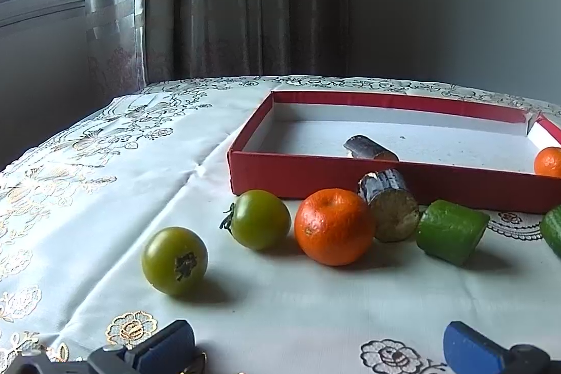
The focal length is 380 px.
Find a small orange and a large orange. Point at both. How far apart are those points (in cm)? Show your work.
Small orange: pixel (552, 161), depth ~ 28.2 cm
Large orange: pixel (334, 225), depth ~ 19.6 cm
Gap across the image ~ 20.4 cm
Depth gap = 28.2 - 19.6 = 8.6 cm
Straight-line distance = sqrt(gap across the image**2 + depth gap**2) = sqrt(20.4**2 + 8.6**2) = 22.1 cm
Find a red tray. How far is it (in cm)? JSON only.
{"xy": [470, 154], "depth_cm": 35.3}
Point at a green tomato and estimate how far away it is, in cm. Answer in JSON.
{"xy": [173, 259], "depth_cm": 17.1}
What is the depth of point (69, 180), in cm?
30.1
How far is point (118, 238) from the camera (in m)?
0.229
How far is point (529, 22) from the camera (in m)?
0.927
